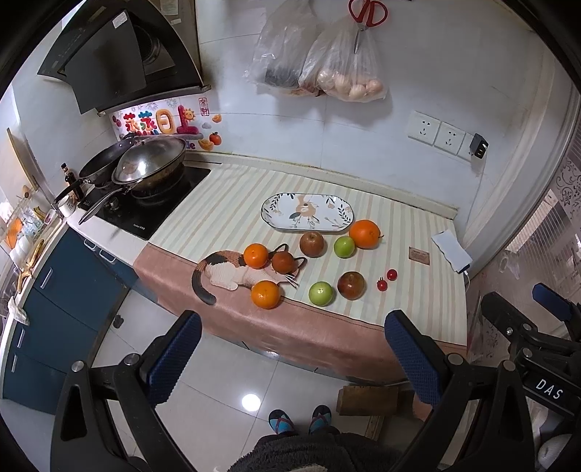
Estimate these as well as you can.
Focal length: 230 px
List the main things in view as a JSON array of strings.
["patterned plate", "orange fruits", "green fruits", "reddish-brown fruits", "small red fruits", "table", "pans", "stove", "range hood", "blue cabinets", "hanging plastic bags", "wall sockets", "sandals", "black gripper"]
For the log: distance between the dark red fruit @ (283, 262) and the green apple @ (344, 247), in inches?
Approximately 6.4 inches
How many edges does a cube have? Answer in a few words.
Twelve edges
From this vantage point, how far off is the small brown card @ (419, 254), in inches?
Approximately 23.5 inches
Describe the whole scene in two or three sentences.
This is a wide fisheye view of a kitchen, with a striped table against a white wall holding round fruits and a patterned plate. To the left are a stove with pans under a dark range hood and blue cabinets, and plastic bags hang on the wall above the table. Black gripper parts frame the bottom of the view, and a person's feet in sandals show on the tiled floor.
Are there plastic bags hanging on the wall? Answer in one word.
Yes
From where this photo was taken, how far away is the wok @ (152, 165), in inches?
Approximately 24.8 inches
